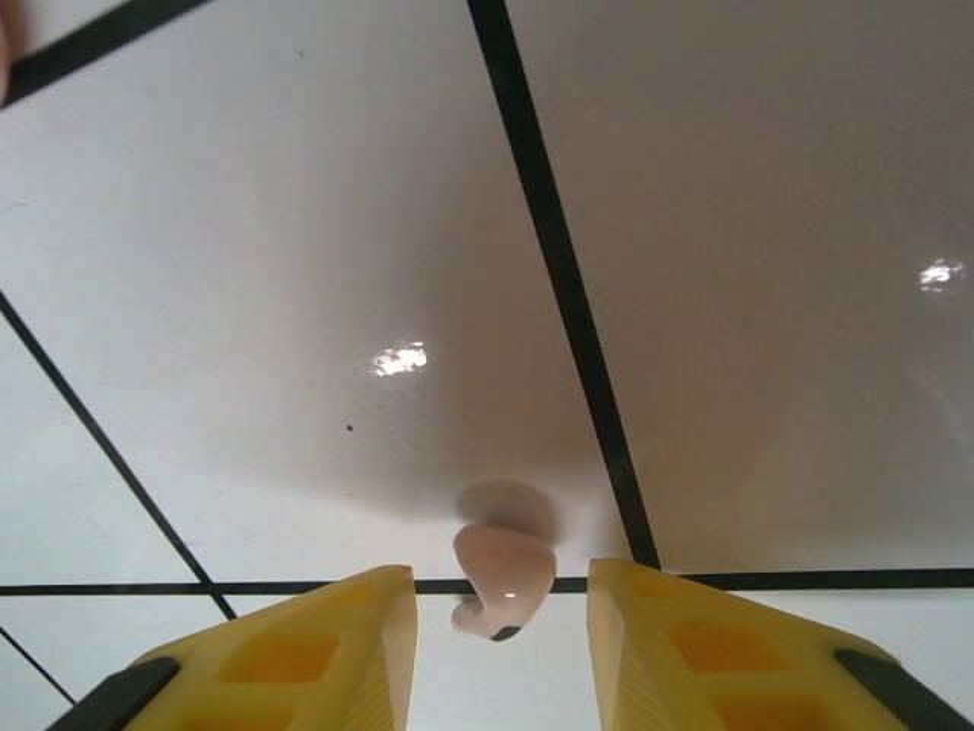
To switch this shot from landscape to portrait, suppose you rotate it a quarter turn to the left, counterclockwise. Would the earbud located at 509,564 then sit above or below the tile located at 271,258? above
If you nudge a selection box from the earbud located at 509,564 to the tile located at 271,258 on this image using arrow keys, do you press left or right? left
In OpenGL-style texture coordinates with v = 0 at the bottom of the image, which has the smaller v, the earbud located at 509,564 or the tile located at 271,258? the earbud
